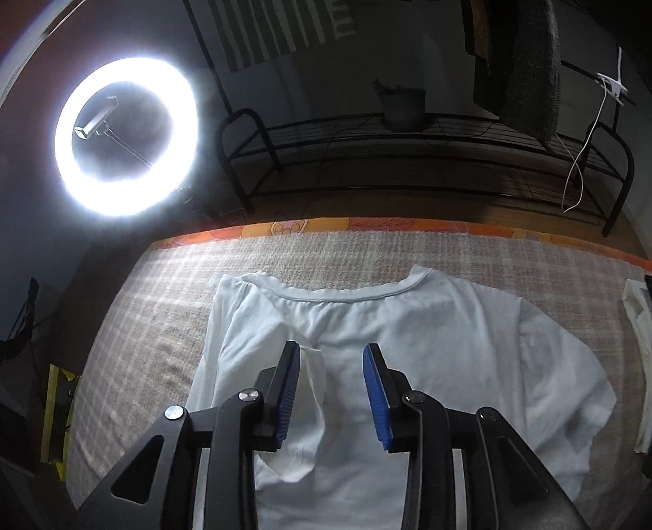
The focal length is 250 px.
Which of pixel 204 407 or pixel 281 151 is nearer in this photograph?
pixel 204 407

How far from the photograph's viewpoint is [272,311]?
215 millimetres

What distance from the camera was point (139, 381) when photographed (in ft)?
0.74

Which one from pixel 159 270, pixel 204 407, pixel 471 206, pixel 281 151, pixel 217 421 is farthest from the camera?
pixel 281 151

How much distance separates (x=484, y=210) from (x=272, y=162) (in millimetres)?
924

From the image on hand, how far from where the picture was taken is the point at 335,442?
0.15 metres

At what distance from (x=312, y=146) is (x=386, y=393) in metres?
1.19

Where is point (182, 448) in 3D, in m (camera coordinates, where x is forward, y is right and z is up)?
(0.052, -0.042, -0.048)

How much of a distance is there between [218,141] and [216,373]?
30.73 inches

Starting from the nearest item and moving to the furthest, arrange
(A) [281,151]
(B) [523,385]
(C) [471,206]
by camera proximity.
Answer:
1. (B) [523,385]
2. (C) [471,206]
3. (A) [281,151]

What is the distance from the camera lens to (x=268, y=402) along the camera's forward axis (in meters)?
0.08

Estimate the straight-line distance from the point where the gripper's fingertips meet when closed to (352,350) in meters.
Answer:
0.07

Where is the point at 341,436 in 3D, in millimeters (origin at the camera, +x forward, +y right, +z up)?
(152, 9, -108)

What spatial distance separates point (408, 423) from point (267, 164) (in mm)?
1231

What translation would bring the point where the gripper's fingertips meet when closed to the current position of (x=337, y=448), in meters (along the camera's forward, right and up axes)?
(0.018, 0.005, -0.078)

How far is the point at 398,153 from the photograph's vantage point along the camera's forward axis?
2.920 ft

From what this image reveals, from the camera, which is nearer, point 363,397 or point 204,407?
point 363,397

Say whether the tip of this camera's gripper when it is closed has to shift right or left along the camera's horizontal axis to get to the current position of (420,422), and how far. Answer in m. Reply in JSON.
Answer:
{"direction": "right", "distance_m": 0.027}

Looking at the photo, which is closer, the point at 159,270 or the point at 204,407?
the point at 204,407

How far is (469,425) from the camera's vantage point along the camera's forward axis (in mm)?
64

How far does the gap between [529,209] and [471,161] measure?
0.31 m

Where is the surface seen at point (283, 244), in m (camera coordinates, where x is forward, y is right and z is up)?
(0.288, -0.053, 0.045)

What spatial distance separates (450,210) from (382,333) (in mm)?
643

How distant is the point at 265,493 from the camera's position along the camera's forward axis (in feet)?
0.43

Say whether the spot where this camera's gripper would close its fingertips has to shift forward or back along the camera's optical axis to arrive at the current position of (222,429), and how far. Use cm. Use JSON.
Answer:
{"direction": "back", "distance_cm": 7.1}

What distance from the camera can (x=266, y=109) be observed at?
0.99m

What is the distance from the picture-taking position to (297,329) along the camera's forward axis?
0.681ft
